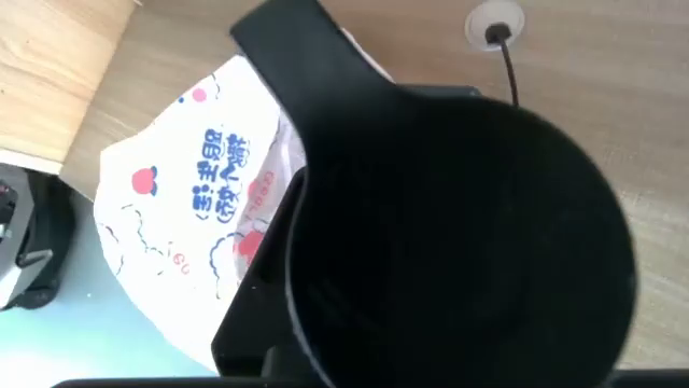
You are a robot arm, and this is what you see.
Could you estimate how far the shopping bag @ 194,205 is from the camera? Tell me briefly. Around 0.393 m.
